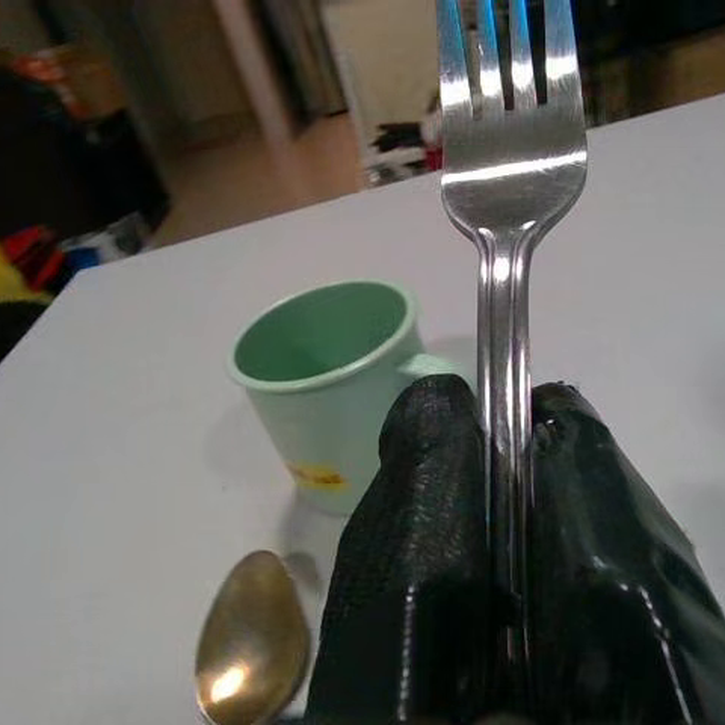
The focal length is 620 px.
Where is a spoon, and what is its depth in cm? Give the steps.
Pixel: (251, 653)
Edge pixels: (200, 637), (310, 637)
Apparent size = 310 − 200 = 110 px
Actual size ≈ 4.3 cm
Distance from the camera = focal length × actual size ÷ apparent size = 620 × 4.3 ÷ 110 = 24.2 cm
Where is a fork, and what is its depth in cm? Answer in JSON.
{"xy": [509, 168], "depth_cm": 11.9}
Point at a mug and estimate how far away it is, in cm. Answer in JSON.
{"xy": [330, 387], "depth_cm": 24.7}
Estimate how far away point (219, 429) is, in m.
0.376
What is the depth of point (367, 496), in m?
0.072
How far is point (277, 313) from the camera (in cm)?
30.5
